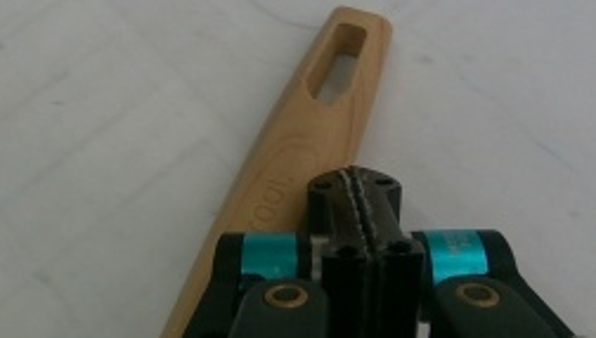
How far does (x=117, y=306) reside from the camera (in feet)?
0.36

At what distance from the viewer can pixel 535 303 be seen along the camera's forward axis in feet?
0.24

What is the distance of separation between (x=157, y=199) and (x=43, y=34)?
0.184 feet

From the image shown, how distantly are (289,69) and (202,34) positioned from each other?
25mm

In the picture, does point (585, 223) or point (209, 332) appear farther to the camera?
point (585, 223)

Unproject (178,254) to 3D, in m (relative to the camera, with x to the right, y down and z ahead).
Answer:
(-0.027, 0.019, 0.114)

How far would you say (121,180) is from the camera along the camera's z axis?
120 mm

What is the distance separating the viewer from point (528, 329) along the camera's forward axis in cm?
6.2

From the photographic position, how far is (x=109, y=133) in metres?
0.12

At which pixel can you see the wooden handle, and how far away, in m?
[315,124], 0.099 m

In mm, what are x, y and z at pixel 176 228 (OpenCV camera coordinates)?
(-28, 14, 116)

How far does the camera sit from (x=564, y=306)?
0.359 feet

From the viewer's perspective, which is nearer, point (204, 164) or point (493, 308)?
point (493, 308)

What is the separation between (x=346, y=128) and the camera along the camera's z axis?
10.0cm

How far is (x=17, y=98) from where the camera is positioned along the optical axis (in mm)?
128

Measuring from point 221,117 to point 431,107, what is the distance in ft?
0.17

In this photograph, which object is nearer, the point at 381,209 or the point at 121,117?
the point at 381,209

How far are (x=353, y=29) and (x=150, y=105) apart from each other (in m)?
0.05
